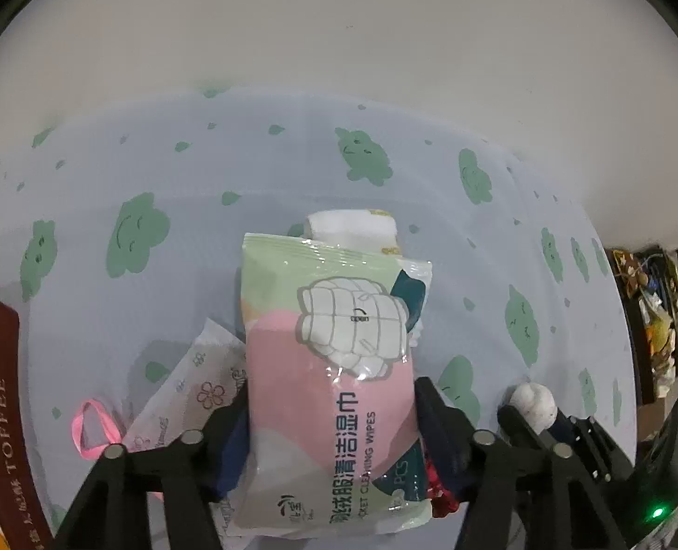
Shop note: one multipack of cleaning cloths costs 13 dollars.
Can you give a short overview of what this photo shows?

A dark gripper is positioned over a pale blue surface printed with green cartoon shapes. Several items lie on it, with a soft plastic pack between the gripper's fingers and a second robot part with a green light at the right.

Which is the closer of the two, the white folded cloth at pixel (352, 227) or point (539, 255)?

white folded cloth at pixel (352, 227)

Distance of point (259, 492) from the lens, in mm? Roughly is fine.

78

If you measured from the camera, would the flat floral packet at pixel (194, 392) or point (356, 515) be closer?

point (356, 515)

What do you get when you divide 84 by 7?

12

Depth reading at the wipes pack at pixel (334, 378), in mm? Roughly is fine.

96

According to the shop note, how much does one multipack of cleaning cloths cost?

One multipack costs 13 dollars.

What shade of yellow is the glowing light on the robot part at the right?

It isn't yellow; it glows green.

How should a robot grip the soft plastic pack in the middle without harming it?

Hold it gently by both sides, without squeezing hard enough to burst it or pop its seal.

